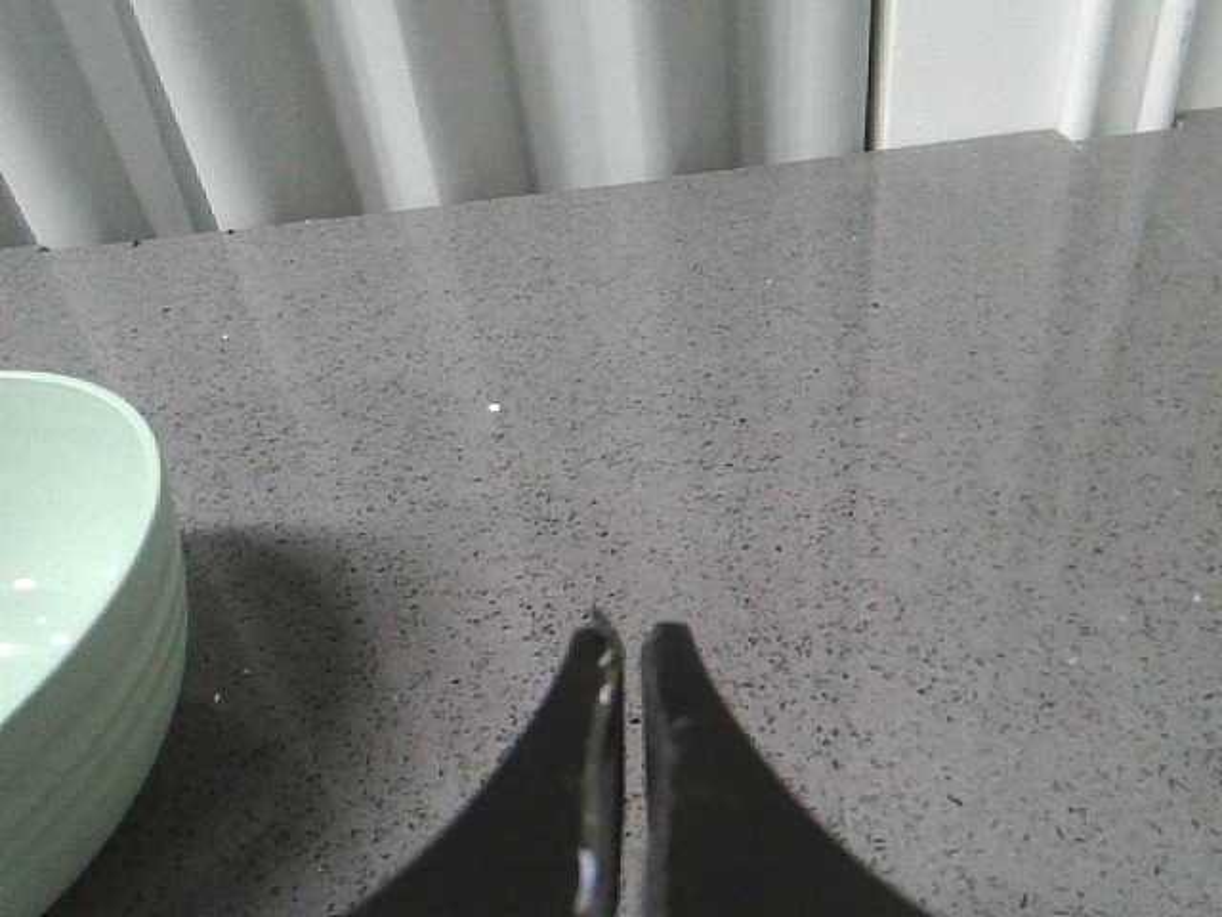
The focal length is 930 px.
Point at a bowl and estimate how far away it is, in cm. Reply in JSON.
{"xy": [90, 549], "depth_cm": 30.1}
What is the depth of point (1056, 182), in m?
0.553
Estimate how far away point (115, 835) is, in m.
0.267
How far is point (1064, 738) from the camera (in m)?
0.260
